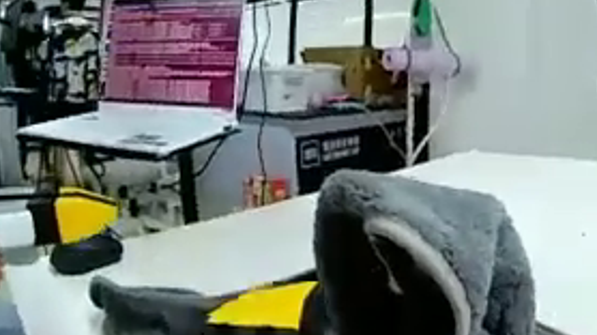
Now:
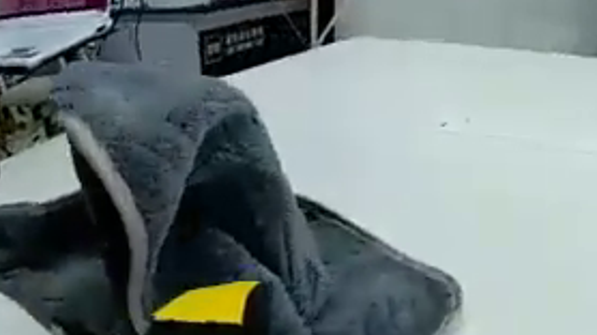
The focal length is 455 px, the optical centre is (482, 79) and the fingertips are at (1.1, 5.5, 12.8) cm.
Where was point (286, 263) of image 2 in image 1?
out of view
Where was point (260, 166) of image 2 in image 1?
[518, 268]
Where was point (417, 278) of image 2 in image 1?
out of view
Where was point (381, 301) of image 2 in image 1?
out of view
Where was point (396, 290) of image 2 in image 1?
out of view
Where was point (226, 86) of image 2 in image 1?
[493, 200]
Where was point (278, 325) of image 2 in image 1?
out of view
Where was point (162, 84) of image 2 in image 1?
[454, 197]
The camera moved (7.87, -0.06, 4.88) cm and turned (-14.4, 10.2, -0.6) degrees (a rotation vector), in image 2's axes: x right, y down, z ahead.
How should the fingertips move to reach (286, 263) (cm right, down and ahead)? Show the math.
In image 1: out of view, so can't triangulate
Depth ≈ 20.2 cm
Right of the camera ≈ -10.0 cm
Down from the camera ≈ 9.3 cm
Offset = (right, down, depth) - fingertips = (-10.0, 9.3, 20.2) - (1.1, 5.5, 12.8) = (-11.1, 3.8, 7.4) cm
Between the fingers? no
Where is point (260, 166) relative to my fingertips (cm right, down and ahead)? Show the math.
In image 1: (518, 268)
Lens distortion: too large to triangulate
Depth ≈ 18.9 cm
Right of the camera ≈ -10.2 cm
Down from the camera ≈ 4.0 cm
Offset = (right, down, depth) - fingertips = (-10.2, 4.0, 18.9) - (1.1, 5.5, 12.8) = (-11.3, -1.5, 6.1) cm
Between the fingers? no
